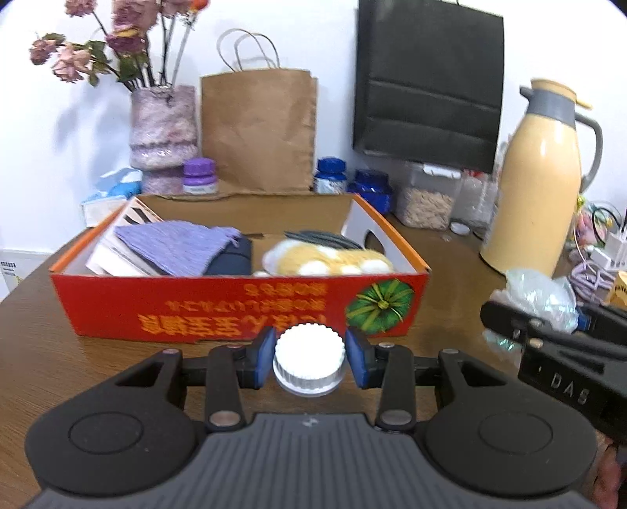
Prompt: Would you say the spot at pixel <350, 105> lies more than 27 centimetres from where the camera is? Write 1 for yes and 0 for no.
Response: 1

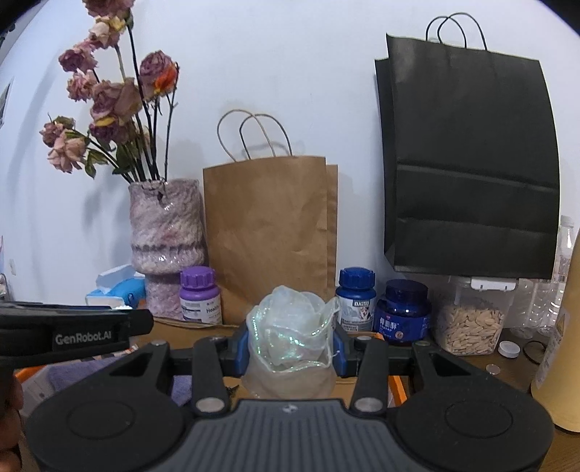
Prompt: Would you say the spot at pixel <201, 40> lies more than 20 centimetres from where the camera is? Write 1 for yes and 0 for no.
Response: 1

